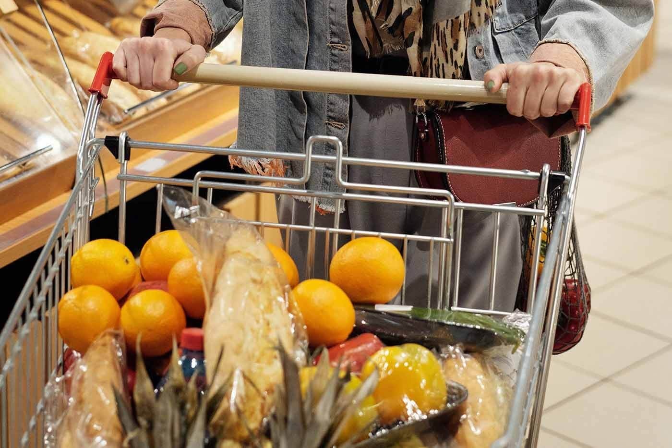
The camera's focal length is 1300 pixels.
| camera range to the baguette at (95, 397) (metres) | 1.28 |
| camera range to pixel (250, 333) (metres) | 1.30 |
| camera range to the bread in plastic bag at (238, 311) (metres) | 1.31 |
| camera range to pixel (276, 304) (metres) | 1.35 |
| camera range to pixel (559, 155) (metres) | 1.80 |
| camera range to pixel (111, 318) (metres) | 1.38 |
